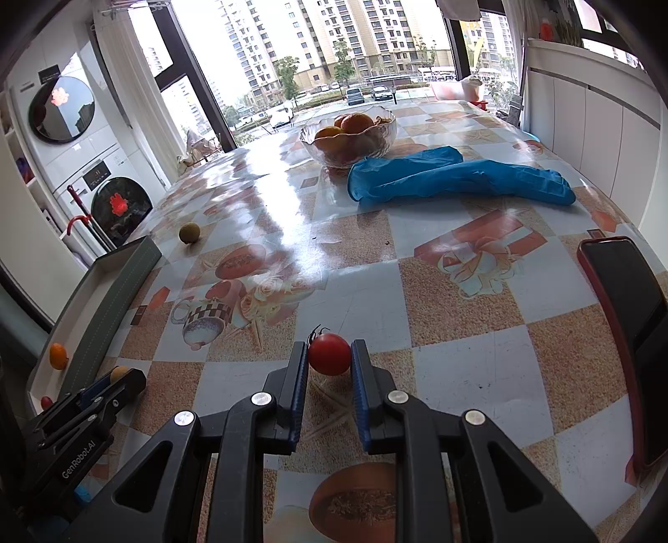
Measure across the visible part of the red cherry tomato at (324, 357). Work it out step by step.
Actual span ≈ 2.0 cm
Edges: (316, 371), (339, 335)
Apparent span = √((339 − 316)² + (371 − 335)²) = 43 px
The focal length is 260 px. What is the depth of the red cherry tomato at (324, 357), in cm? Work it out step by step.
Distance from the camera = focal length × actual span / apparent span = 260 × 2.0 / 43 = 12.1 cm
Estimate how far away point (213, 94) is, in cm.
133.3
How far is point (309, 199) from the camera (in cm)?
26.0
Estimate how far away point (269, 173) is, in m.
0.363
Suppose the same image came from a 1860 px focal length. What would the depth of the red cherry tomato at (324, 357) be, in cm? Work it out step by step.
Distance from the camera = focal length × actual span / apparent span = 1860 × 2.0 / 43 = 86.5 cm
